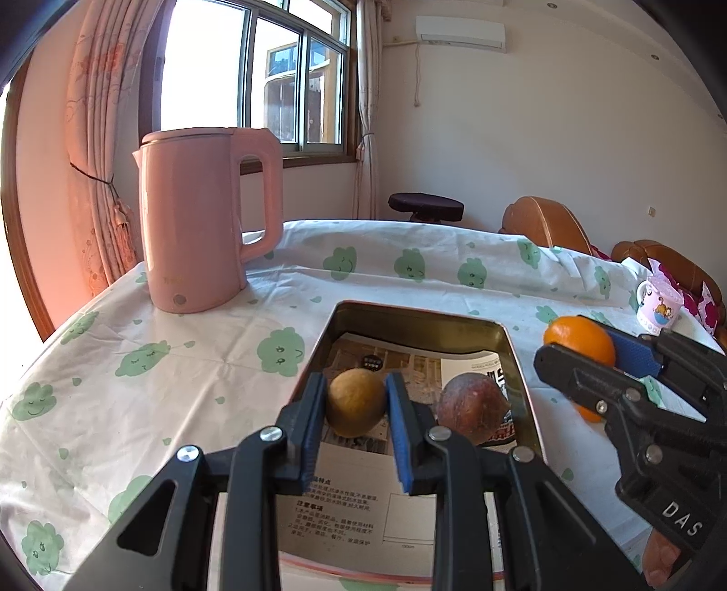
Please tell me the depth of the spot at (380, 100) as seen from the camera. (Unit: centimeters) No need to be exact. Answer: It's about 200 cm away.
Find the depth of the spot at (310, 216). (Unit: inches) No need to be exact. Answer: I'd say 70 in.
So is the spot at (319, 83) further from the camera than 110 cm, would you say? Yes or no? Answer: yes
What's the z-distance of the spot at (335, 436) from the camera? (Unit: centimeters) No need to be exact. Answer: Around 17 cm.
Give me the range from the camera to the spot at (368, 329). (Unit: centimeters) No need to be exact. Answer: It's about 25 cm away.
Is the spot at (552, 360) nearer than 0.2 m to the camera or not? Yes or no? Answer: yes
